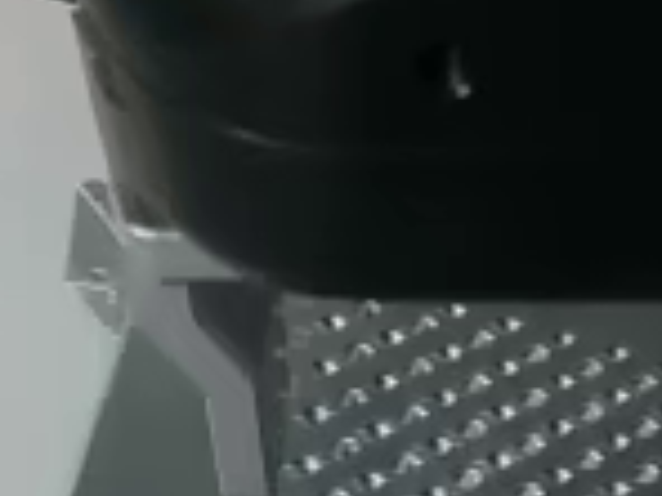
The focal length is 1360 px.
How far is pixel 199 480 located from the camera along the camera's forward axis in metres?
0.391

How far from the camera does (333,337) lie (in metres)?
0.442

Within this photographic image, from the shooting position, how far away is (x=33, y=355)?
1.414ft

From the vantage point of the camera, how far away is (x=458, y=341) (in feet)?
1.488

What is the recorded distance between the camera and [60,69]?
0.539 metres

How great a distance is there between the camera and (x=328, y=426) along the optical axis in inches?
16.34

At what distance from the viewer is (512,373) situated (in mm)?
451

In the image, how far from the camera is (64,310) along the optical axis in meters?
0.448

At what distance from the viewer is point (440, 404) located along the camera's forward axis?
0.432 m
